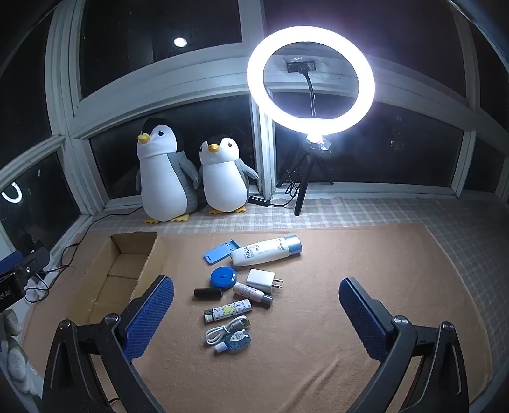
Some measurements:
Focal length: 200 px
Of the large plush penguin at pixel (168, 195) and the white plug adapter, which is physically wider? The large plush penguin
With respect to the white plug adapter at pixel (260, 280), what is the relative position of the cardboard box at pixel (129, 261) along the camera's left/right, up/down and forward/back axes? 319 millimeters left, 4 millimeters up and 73 millimeters forward
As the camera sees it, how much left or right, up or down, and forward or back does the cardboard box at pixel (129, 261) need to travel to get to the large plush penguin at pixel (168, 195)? 77 millimeters right, 168 millimeters up and 83 millimeters forward
